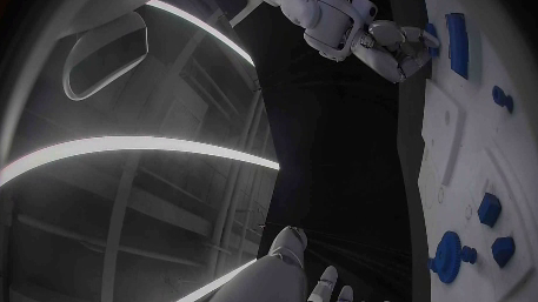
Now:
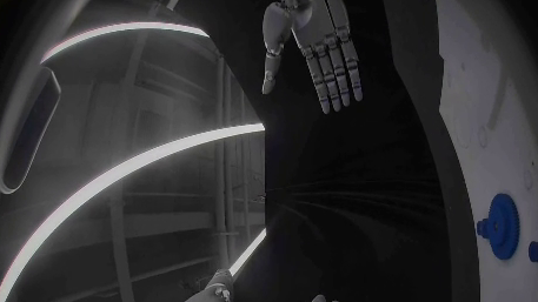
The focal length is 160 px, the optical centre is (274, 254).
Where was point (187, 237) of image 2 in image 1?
[182, 236]
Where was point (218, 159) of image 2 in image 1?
[231, 178]
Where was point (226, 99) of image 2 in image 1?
[253, 128]
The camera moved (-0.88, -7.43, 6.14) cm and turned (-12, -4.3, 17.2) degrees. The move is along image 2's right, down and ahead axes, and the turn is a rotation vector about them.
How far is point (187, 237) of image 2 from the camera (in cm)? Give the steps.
Same point in image 1: (182, 236)
Lens distortion: too large to triangulate
Depth by eye ≈ 195.8 cm
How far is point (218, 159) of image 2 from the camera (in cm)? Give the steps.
Same point in image 1: (231, 178)
Lens distortion: too large to triangulate
Depth by eye ≈ 183.2 cm
